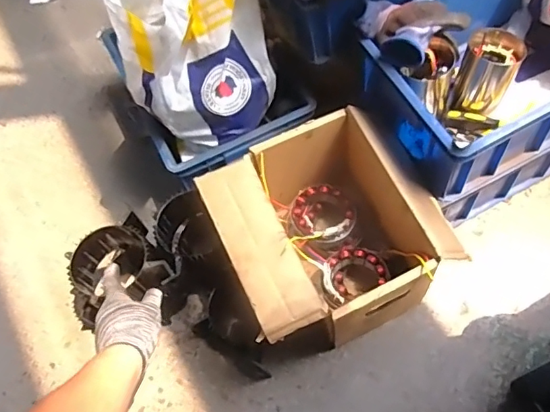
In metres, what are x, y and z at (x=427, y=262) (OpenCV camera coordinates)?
(0.223, 0.083, 0.697)

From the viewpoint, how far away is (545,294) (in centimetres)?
84.6

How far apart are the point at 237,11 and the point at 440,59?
13.00 inches

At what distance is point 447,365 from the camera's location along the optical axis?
0.806 meters

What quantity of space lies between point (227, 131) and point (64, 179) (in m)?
0.398

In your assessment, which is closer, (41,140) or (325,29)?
(325,29)

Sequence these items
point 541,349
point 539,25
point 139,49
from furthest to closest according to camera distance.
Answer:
point 539,25
point 541,349
point 139,49

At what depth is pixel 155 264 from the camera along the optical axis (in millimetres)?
799

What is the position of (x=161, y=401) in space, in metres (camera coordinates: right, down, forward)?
(-0.187, 0.333, 0.843)

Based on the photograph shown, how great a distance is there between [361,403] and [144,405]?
366mm

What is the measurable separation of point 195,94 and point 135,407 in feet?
1.742

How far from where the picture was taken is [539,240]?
2.943ft

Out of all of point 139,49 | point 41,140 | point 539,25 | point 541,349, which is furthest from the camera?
point 41,140

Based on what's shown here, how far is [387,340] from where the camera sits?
0.844 meters

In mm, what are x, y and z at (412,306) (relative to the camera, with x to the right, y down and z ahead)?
(247, 179, 848)

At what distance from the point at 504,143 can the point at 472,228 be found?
0.747 ft

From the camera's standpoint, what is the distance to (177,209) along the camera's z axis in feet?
3.013

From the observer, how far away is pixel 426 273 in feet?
2.249

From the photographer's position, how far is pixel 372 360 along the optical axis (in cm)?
83.2

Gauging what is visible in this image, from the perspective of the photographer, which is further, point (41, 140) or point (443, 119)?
point (41, 140)

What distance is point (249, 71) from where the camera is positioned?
84.9cm

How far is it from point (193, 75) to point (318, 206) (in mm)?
313

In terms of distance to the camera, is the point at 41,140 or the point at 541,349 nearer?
the point at 541,349
